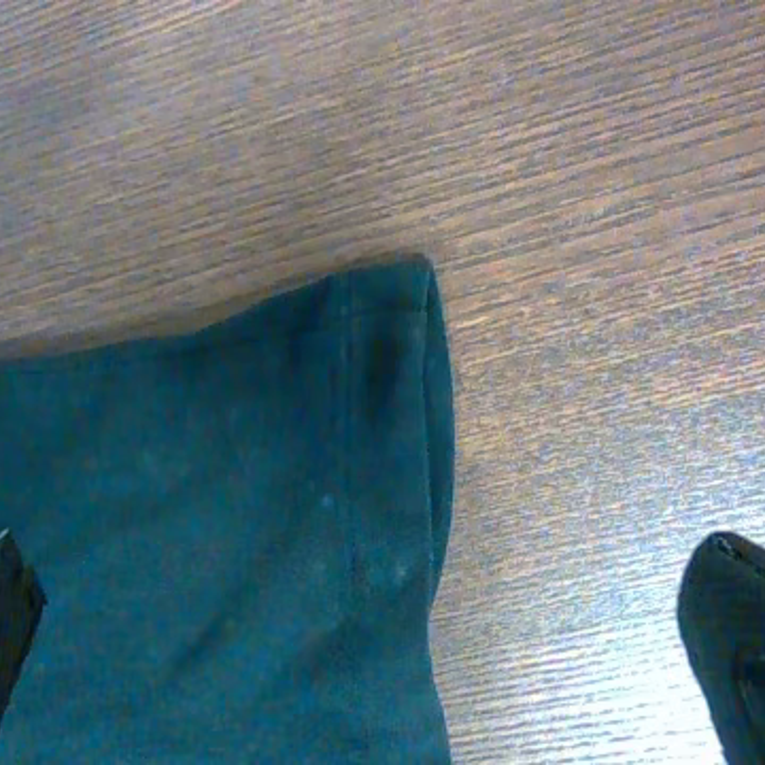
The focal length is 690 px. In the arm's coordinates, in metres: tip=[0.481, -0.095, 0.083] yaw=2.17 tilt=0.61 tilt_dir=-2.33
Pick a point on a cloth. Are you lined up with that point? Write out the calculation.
Cloth: at (207, 468)
Going straight down, the gripper lands at: (403, 568)
Gap right in the image: about -0.054 m
Gap up in the image: about 0.025 m
Image right, in the arm's axes = (cos(yaw), sin(yaw)) = (cos(2.17), sin(2.17)) = (-0.564, 0.826)
Image up, in the arm's axes = (-sin(yaw), cos(yaw)) = (-0.826, -0.564)
Move = gap right * image right + gap up * image up = -0.054 * (-0.564, 0.826) + 0.025 * (-0.826, -0.564) = (0.010, -0.059) m
Target = tip + move = (0.481, -0.095) + (0.010, -0.059) = (0.491, -0.154) m
Length of the move = sqrt(0.010^2 + (-0.059)^2) = 0.060 m
Lined up (within 0.02 m)? 0.060 >= 0.02, so no
